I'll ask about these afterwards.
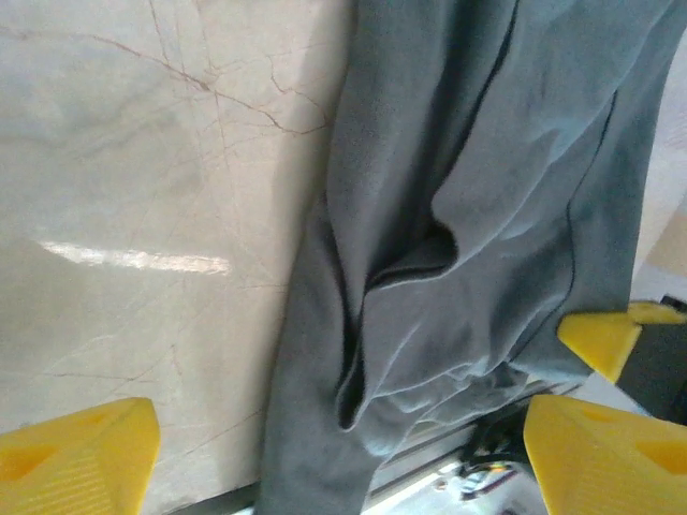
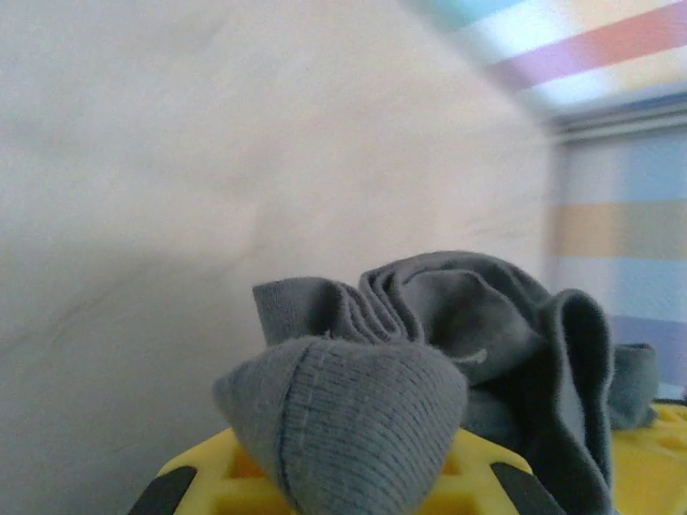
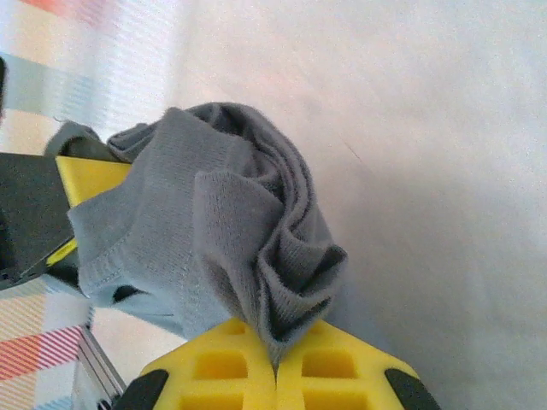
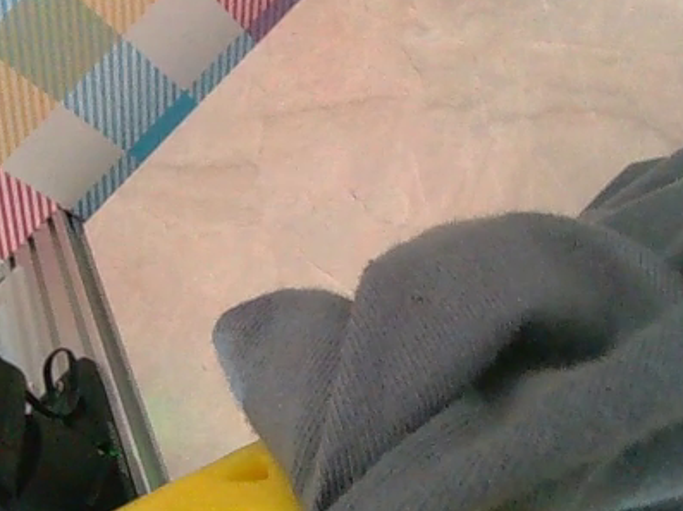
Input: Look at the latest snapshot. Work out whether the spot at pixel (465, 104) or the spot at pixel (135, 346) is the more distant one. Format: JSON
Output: {"answer": "spot at pixel (135, 346)"}
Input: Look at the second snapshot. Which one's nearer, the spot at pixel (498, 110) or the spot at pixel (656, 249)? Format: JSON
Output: {"answer": "spot at pixel (498, 110)"}
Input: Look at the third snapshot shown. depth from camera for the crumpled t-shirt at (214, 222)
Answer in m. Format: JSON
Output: {"answer_m": 0.084}
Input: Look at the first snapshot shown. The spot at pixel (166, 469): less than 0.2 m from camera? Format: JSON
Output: {"answer": true}
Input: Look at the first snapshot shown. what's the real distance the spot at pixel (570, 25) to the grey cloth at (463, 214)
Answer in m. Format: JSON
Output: {"answer_m": 0.079}
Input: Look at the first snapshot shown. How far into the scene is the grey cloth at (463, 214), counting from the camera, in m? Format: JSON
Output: {"answer_m": 0.148}
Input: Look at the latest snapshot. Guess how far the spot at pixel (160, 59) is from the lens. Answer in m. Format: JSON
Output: {"answer_m": 0.637}
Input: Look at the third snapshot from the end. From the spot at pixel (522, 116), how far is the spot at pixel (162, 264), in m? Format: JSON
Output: {"answer_m": 0.521}
